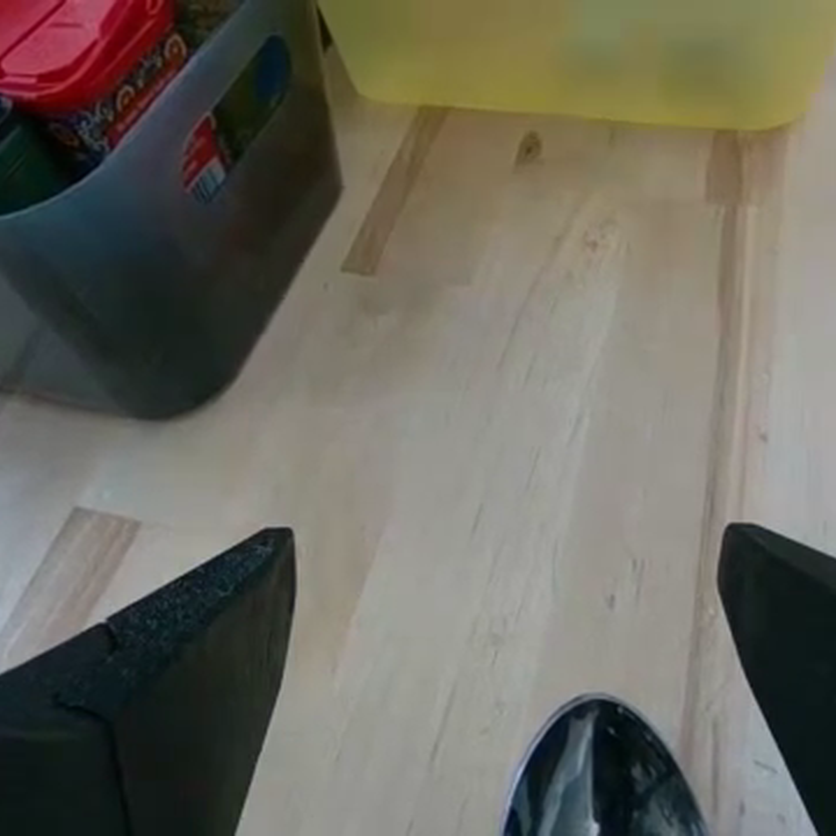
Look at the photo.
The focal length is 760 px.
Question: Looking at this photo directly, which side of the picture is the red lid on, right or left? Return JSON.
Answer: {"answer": "left"}

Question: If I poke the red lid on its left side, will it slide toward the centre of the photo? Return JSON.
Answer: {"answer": "yes"}

